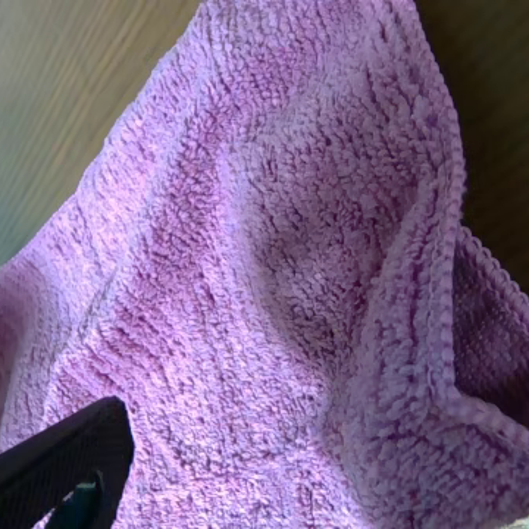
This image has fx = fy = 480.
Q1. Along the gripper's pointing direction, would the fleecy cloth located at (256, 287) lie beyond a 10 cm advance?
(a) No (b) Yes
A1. a

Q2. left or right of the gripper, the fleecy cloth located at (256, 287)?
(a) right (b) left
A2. b

